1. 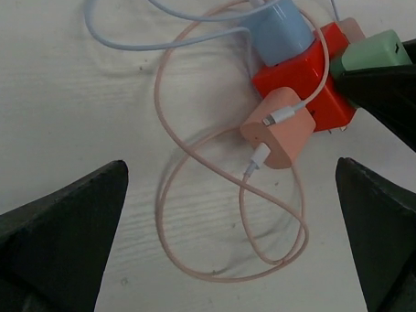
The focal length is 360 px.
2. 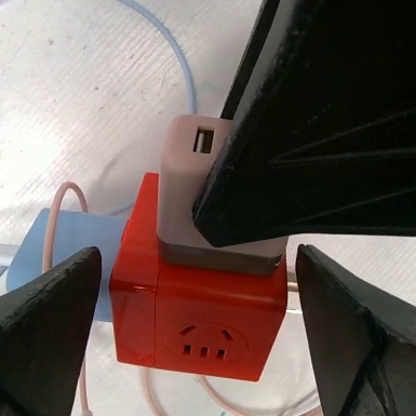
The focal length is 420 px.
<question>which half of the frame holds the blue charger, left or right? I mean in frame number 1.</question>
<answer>Right.</answer>
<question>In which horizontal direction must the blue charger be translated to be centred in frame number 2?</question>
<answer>Right.</answer>
